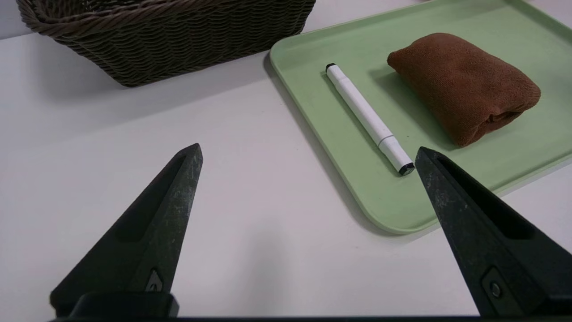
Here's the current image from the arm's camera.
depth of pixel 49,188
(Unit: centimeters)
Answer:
about 25.7 centimeters
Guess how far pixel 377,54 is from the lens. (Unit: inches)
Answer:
about 14.0 inches
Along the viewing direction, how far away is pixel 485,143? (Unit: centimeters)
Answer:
about 28.2 centimeters
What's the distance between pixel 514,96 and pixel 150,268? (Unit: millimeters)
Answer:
about 307 millimeters
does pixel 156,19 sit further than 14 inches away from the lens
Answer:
no
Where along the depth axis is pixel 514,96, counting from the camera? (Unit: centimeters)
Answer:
about 25.2 centimeters
